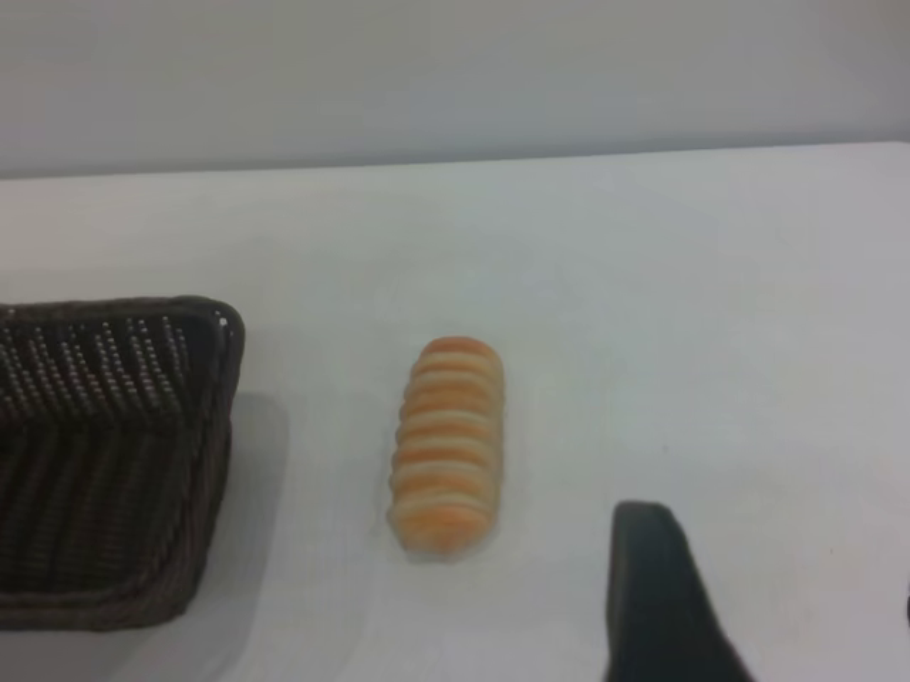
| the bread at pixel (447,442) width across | 6.4cm |
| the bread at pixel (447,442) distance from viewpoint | 49.5cm |
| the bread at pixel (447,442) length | 13.8cm |
